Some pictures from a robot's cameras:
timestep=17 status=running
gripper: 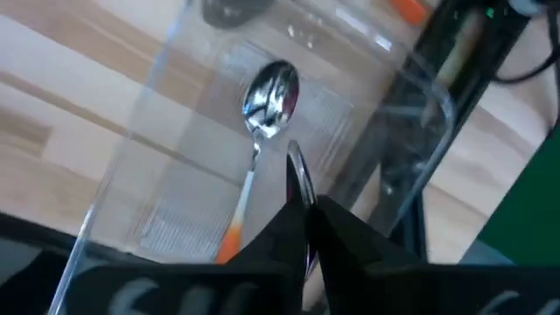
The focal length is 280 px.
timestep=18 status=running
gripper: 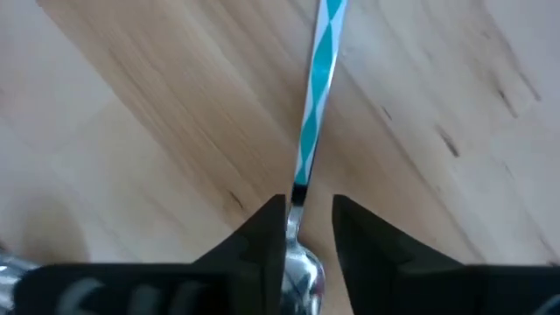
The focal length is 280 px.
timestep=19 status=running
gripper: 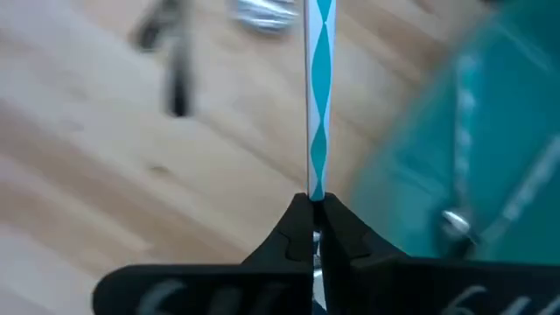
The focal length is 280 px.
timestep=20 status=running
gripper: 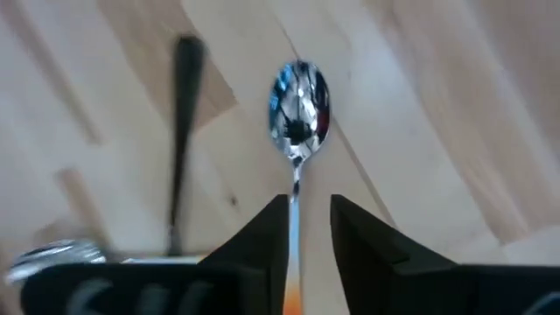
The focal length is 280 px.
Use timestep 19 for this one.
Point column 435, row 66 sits ten inches from the camera.
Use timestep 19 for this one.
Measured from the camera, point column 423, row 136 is ten inches away.
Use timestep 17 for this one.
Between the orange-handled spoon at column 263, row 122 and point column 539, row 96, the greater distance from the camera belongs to point column 539, row 96.
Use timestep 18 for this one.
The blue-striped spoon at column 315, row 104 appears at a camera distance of four inches.
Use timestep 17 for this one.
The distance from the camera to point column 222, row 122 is nine inches.
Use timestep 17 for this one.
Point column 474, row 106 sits ten inches from the camera.
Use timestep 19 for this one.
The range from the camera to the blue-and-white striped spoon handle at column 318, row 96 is four inches.
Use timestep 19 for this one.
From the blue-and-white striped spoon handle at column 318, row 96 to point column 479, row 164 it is ten inches.
